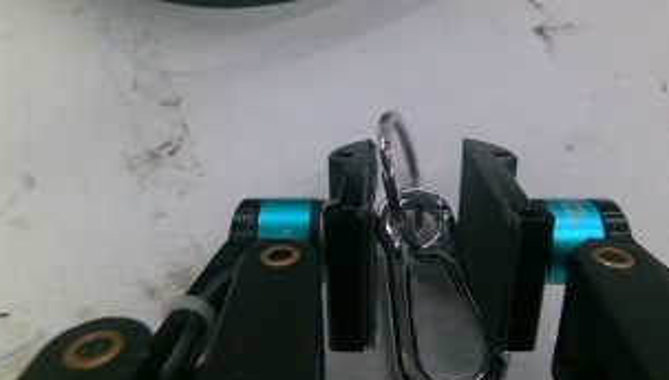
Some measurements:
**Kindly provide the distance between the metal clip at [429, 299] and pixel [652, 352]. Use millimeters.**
48 millimetres.

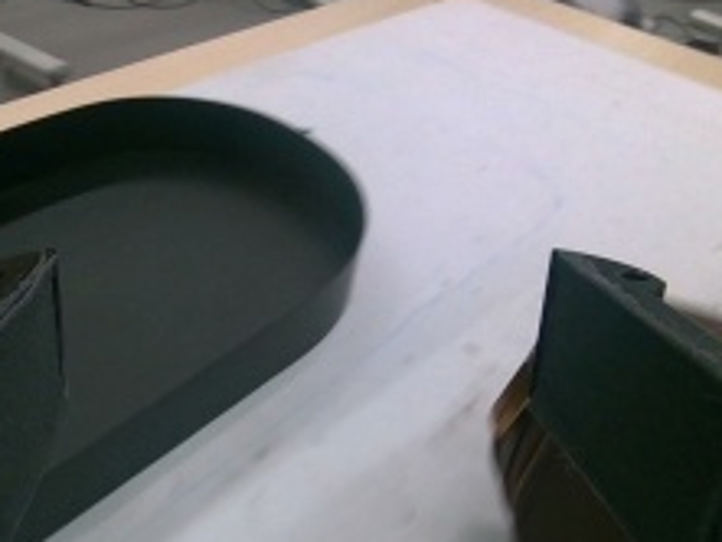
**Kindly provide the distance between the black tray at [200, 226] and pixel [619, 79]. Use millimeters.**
321 millimetres.

